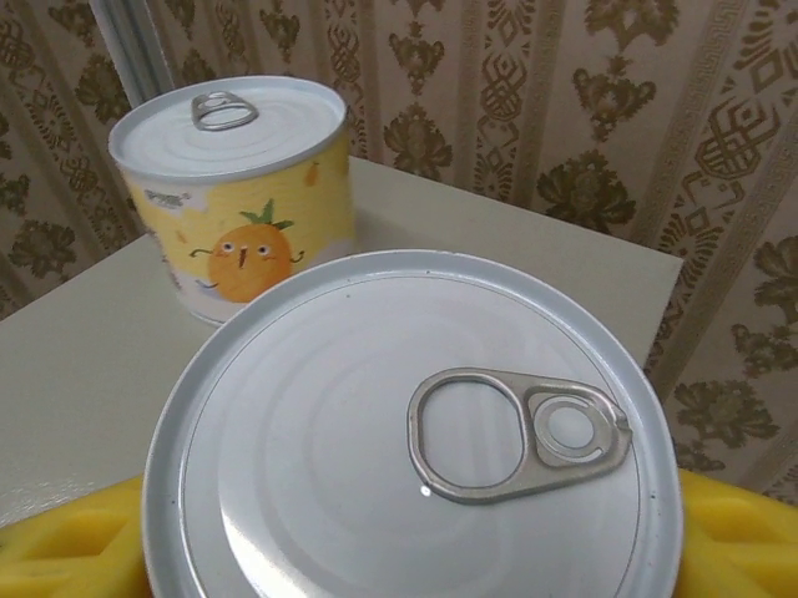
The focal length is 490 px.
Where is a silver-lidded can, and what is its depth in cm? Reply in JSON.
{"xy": [410, 436], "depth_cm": 7.2}
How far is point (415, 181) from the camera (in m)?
0.247
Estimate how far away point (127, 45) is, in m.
0.515
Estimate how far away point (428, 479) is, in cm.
6.7
